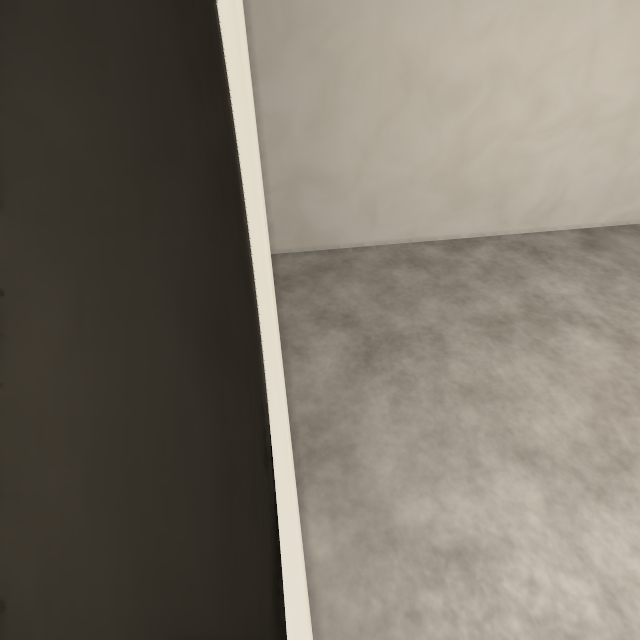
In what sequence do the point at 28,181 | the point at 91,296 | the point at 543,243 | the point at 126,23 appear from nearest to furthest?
the point at 28,181, the point at 91,296, the point at 126,23, the point at 543,243

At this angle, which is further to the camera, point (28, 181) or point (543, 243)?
point (543, 243)

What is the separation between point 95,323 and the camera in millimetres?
184

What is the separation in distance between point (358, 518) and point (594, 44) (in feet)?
9.953

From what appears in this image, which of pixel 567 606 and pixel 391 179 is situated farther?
pixel 391 179

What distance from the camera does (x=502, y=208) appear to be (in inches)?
108.72

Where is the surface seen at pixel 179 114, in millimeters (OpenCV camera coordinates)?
(-189, -277, 442)

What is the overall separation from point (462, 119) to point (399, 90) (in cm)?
50.7

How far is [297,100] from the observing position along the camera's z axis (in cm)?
197.8

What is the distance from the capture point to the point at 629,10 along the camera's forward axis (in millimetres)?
1939

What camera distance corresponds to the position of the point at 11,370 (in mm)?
124

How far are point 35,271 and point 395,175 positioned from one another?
258.2 centimetres

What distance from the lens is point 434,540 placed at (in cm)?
129.8

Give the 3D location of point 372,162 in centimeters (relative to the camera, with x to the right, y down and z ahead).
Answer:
(37.0, -111.0, 231.2)

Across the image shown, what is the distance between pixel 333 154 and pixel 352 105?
303 millimetres

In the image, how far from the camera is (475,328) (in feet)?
6.975

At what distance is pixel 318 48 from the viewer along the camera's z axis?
1823 millimetres

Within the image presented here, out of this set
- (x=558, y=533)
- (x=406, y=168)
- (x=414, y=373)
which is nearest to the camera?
(x=558, y=533)

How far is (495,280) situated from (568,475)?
143.5cm

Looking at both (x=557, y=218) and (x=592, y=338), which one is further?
(x=557, y=218)

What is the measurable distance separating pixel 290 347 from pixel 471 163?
1.916 meters

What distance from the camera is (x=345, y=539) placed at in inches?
51.05

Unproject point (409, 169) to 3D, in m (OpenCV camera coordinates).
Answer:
(0.653, -1.098, 2.392)
